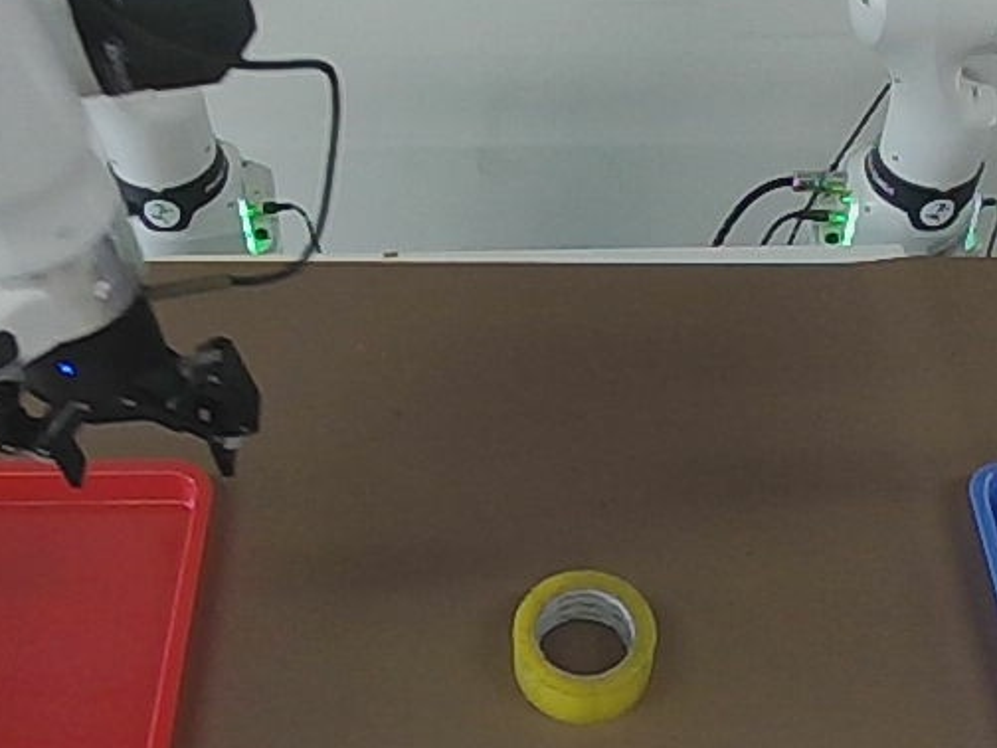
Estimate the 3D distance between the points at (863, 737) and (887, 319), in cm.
45.7
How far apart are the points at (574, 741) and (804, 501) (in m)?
0.309
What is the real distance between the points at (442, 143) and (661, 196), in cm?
37.2
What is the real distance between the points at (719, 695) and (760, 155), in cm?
121.6
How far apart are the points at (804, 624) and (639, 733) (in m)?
0.171
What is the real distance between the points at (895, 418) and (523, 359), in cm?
35.5
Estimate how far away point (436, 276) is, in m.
1.233
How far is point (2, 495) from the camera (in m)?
1.049
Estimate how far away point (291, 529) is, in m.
1.049
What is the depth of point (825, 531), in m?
1.057
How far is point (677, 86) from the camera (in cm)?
182.7
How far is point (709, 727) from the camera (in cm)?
94.7
